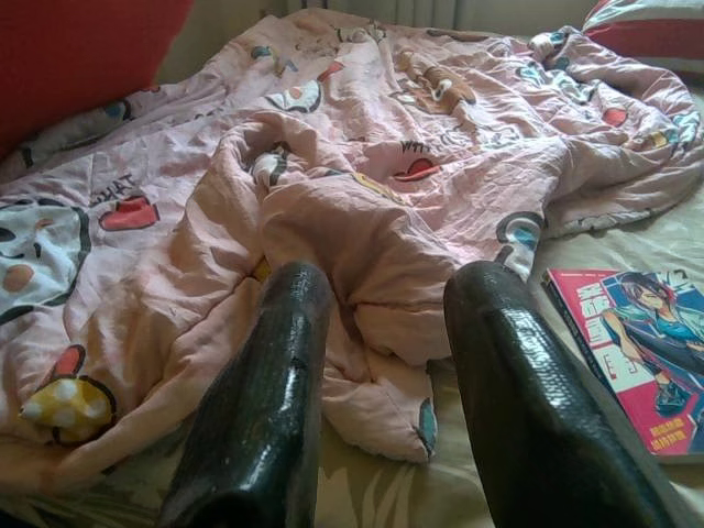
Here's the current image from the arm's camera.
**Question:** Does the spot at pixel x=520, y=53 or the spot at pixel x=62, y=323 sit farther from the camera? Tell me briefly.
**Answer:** The spot at pixel x=520, y=53.

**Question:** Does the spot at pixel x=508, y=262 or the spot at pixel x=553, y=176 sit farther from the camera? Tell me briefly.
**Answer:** The spot at pixel x=553, y=176.

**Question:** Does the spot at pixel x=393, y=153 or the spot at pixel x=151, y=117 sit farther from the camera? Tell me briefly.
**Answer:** The spot at pixel x=151, y=117.

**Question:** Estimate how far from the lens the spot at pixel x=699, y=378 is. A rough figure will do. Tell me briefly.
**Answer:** 365 mm or so.

